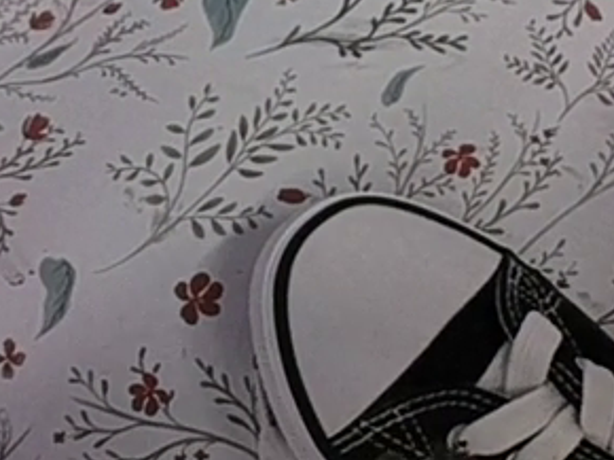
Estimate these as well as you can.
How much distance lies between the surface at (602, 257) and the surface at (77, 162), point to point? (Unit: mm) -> 191 mm
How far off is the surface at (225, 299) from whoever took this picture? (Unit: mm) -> 235 mm
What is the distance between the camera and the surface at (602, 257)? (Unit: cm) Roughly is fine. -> 24 cm
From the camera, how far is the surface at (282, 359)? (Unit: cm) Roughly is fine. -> 19 cm
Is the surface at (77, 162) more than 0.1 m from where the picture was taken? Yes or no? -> yes
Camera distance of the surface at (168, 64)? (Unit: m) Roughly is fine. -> 0.27 m
